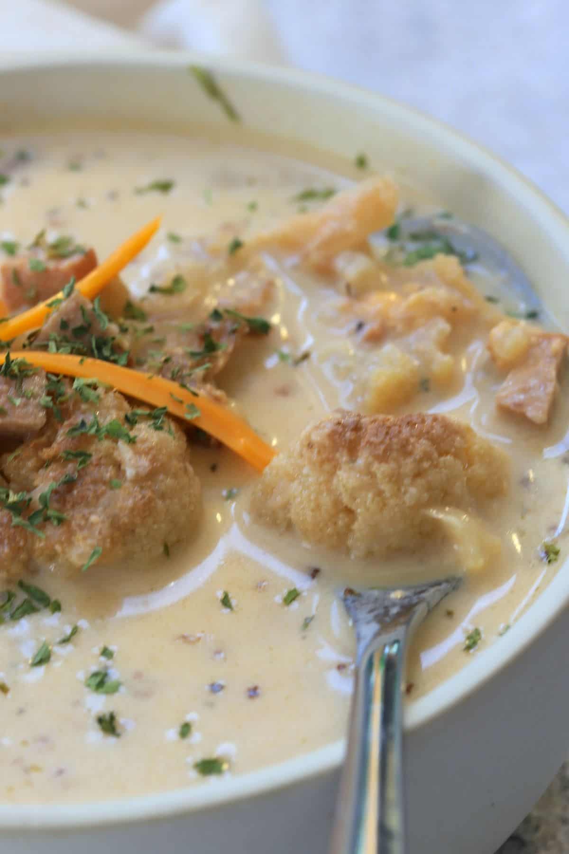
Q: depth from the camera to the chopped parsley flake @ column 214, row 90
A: ~290mm
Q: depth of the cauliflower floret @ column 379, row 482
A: ~209mm
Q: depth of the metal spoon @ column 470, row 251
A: ~262mm
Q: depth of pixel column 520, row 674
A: ~194mm
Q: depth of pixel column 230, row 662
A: ~205mm
